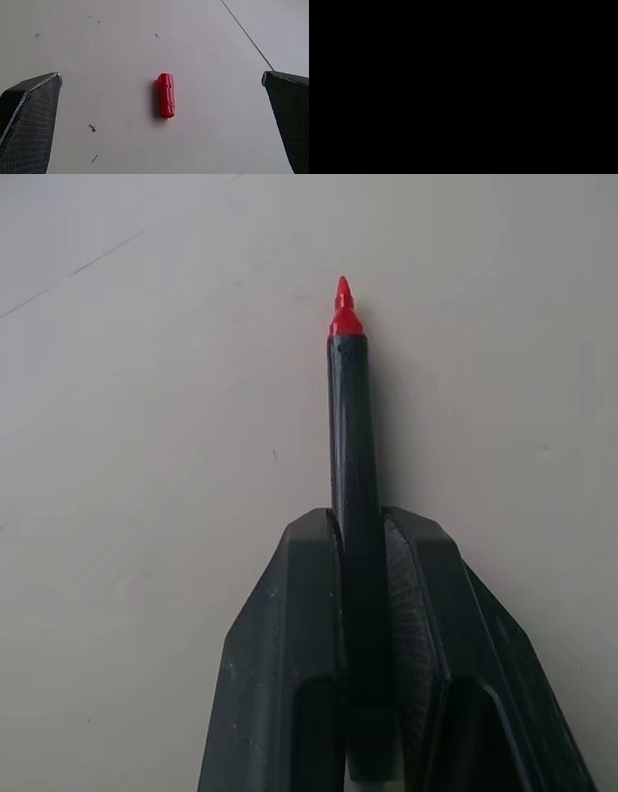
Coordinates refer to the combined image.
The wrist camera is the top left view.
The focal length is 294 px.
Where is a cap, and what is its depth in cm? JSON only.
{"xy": [164, 96], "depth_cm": 21.2}
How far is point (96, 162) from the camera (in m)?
0.176
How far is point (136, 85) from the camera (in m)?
0.216
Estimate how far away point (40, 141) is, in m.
0.081
